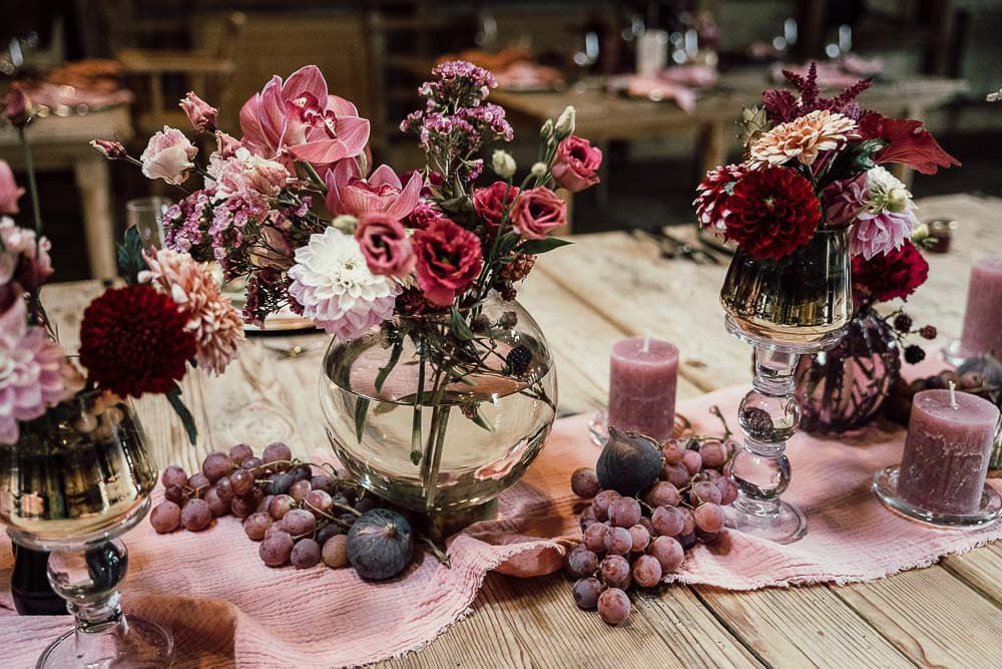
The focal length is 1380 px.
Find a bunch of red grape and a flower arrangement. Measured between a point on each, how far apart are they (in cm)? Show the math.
Bunch of red grape: at (268, 505), depth ≈ 108.9 cm
Flower arrangement: at (818, 174), depth ≈ 102.0 cm
Difference across the image ≈ 48.7 cm
Depth difference = 108.9 - 102.0 = 6.9 cm
Total distance = sqrt(difference across the image^2 + depth difference^2) = sqrt(48.7^2 + 6.9^2) = 49.2 cm
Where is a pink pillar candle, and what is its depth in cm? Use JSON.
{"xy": [643, 386], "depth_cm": 120.2}
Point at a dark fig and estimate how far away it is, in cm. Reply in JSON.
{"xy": [380, 544], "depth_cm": 102.3}
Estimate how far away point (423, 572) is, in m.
1.049
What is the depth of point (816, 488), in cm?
117.1
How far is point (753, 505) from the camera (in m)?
1.119
